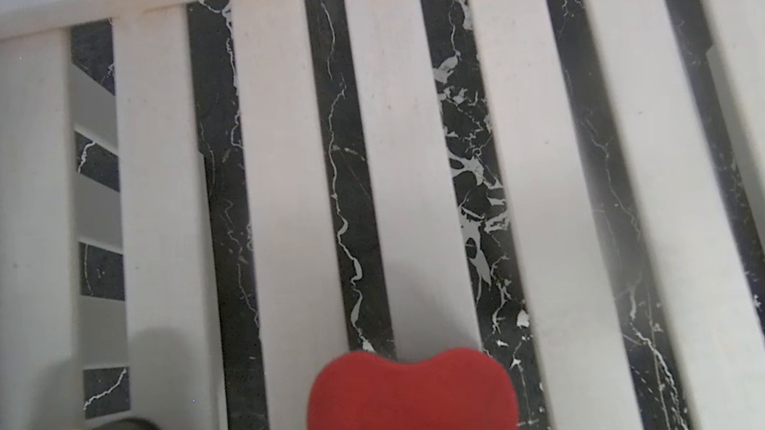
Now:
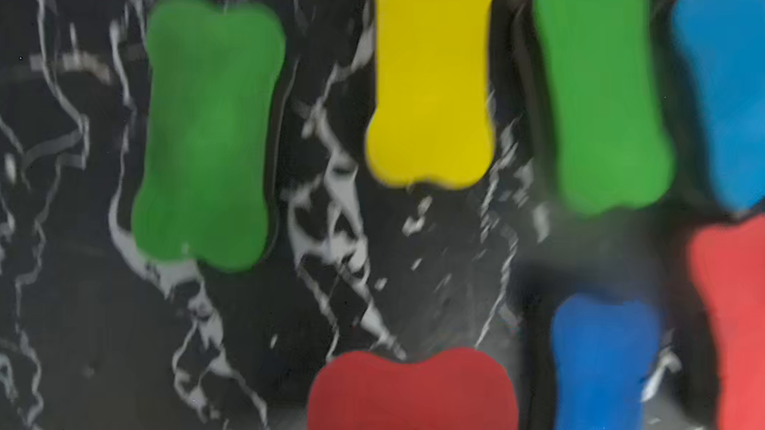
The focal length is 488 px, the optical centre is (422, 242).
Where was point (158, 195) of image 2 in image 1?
out of view
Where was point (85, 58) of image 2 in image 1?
out of view
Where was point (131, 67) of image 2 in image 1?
out of view
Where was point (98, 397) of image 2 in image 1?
out of view
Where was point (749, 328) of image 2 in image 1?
out of view
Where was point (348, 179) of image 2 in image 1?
out of view
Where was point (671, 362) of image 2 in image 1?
out of view
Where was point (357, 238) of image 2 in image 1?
out of view
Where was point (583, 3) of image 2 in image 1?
out of view
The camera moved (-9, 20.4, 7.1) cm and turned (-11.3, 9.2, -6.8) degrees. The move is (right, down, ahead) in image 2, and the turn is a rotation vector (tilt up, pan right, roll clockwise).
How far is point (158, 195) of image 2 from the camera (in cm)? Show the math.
Match in image 1: out of view, so can't triangulate
Depth ≈ 13.7 cm
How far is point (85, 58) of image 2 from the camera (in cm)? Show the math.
Match in image 1: out of view, so can't triangulate
Depth ≈ 15.2 cm
